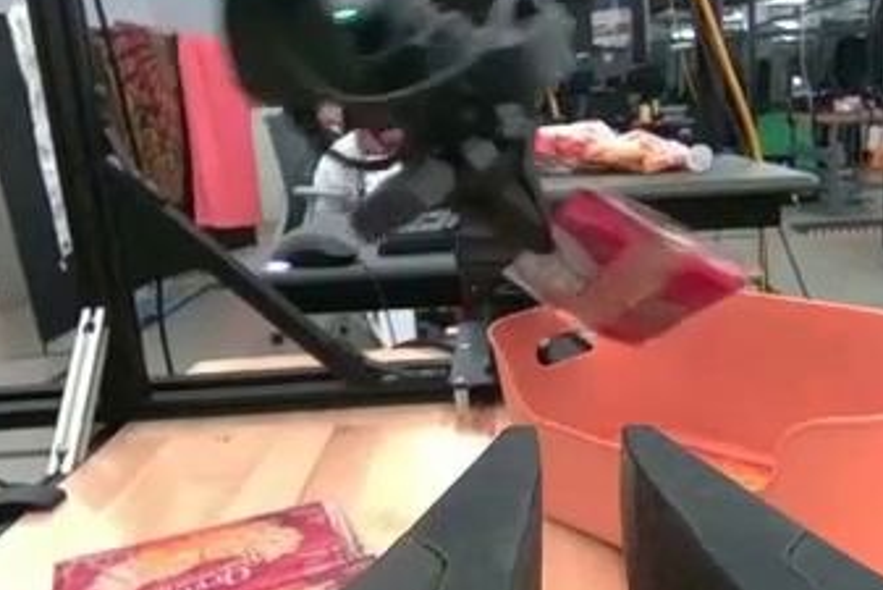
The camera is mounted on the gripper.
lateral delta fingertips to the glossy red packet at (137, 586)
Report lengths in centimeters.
21.8 centimeters left

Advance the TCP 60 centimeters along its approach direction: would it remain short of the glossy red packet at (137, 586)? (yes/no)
no

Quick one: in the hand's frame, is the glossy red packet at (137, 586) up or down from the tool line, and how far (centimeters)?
25.4 centimeters down

